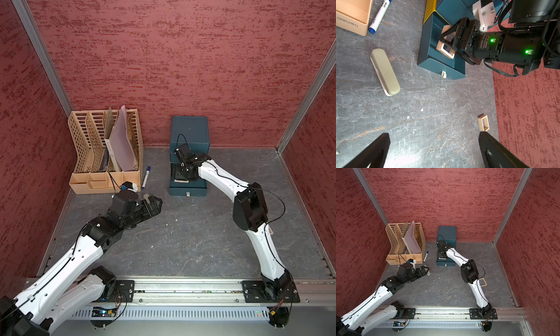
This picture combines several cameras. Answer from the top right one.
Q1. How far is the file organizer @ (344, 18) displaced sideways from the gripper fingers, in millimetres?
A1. Something like 173 mm left.

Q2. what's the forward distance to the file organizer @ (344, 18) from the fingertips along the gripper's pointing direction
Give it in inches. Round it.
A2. Still 6 in.

